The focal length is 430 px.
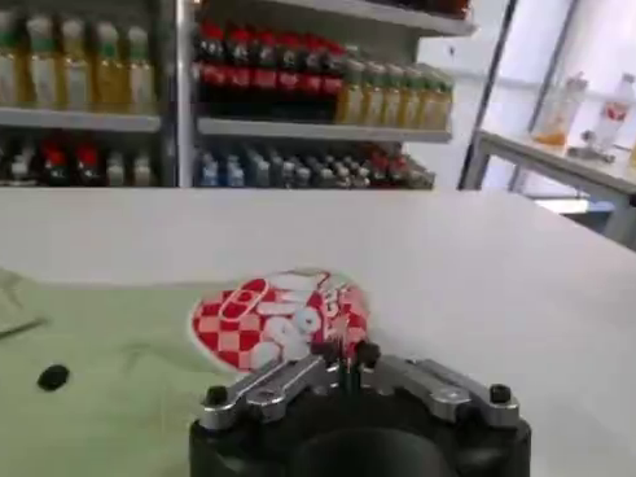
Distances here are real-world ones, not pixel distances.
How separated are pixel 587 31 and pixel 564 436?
2.743 metres

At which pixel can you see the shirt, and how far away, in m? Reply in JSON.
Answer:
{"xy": [100, 390], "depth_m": 0.247}

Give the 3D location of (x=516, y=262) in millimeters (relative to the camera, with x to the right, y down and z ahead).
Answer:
(232, 28, 497)

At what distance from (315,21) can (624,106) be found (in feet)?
3.253

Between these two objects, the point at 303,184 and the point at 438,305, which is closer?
the point at 438,305

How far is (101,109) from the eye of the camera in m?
1.098

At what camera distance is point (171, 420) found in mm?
237

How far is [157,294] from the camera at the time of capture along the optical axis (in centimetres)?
33.7

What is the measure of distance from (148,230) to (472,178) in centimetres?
124.7

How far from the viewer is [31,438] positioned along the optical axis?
0.215 meters

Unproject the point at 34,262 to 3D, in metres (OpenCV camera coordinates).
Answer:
(-0.235, 0.020, 0.352)

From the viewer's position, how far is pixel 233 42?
1.166m

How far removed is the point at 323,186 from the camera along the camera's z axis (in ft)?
4.654

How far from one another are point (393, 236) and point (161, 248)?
25.9cm

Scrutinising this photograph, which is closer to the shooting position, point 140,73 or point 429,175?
point 140,73

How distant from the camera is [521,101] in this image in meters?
2.397

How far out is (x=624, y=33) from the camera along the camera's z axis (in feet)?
8.000
